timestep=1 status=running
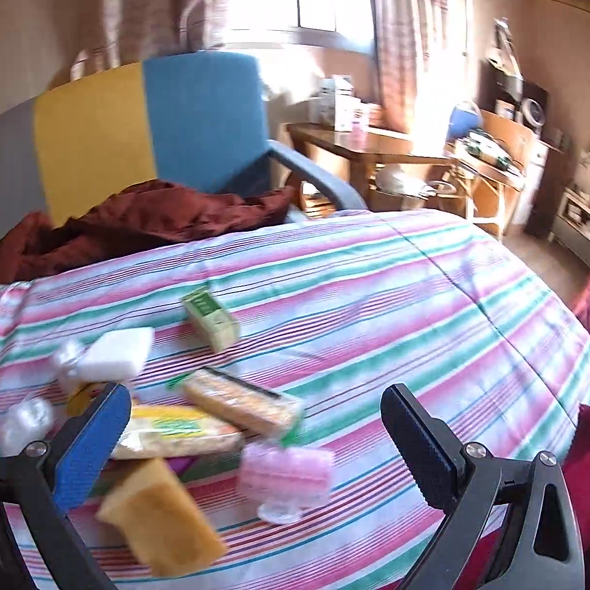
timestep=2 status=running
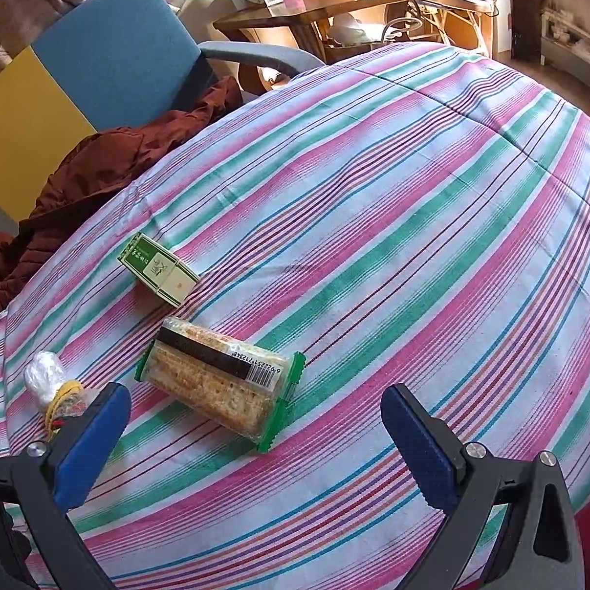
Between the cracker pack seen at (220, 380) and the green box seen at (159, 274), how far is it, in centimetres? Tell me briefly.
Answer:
Estimated: 9.1 cm.
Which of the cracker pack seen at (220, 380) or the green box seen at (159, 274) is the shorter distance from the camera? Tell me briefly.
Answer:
The cracker pack is the nearer one.
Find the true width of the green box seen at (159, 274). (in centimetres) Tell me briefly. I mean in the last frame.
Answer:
Somewhere near 3.1 cm.
